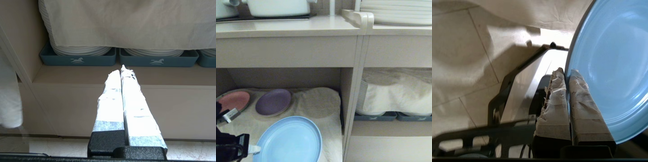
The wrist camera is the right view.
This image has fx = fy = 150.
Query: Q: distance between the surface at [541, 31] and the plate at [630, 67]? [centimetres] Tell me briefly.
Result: Around 59.0 centimetres.
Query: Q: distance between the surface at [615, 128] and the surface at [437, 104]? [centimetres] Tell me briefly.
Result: Around 74.2 centimetres.
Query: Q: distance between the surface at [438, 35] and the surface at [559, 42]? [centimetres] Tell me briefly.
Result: Around 51.0 centimetres.
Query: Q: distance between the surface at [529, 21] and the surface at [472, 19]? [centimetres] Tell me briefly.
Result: Around 22.7 centimetres.
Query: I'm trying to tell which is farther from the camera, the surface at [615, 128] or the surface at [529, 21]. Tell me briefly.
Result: My answer is the surface at [529, 21].
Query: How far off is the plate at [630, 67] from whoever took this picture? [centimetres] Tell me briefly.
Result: Close to 17.9 centimetres.
